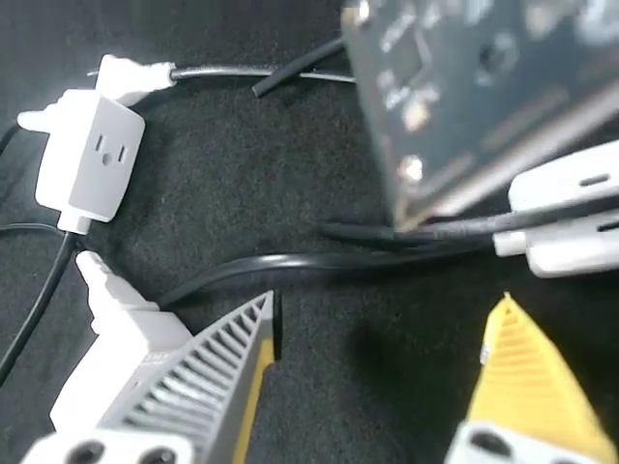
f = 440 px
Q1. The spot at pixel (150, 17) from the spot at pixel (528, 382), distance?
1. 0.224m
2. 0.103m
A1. 1.

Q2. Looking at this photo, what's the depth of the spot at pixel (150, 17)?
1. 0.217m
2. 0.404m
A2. 1.

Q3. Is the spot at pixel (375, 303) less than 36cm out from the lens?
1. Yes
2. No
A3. 1.

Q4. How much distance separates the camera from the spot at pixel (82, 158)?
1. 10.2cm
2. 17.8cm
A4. 2.

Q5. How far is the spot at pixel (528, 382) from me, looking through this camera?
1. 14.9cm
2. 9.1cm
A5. 2.

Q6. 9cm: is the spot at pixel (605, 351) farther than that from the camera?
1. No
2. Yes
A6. 2.

